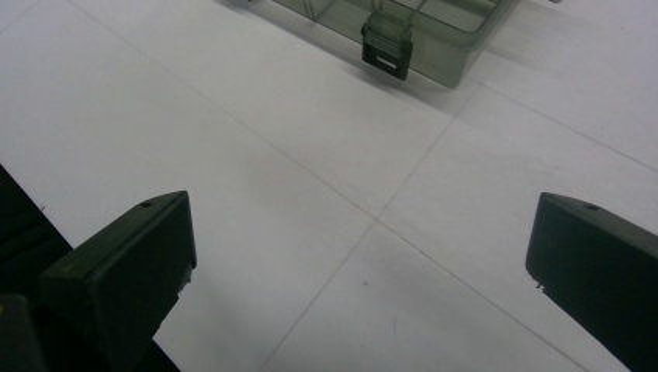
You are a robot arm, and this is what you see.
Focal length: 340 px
(1) With pixel column 314, row 185 as zero, what's the depth of pixel column 90, row 98 in cm?
Solution: 4.3
(2) Check: pixel column 183, row 79 nearer than 50cm to camera?
Solution: Yes
(3) Which one is more in the foreground, pixel column 554, row 250 or pixel column 230, row 206?
Solution: pixel column 554, row 250
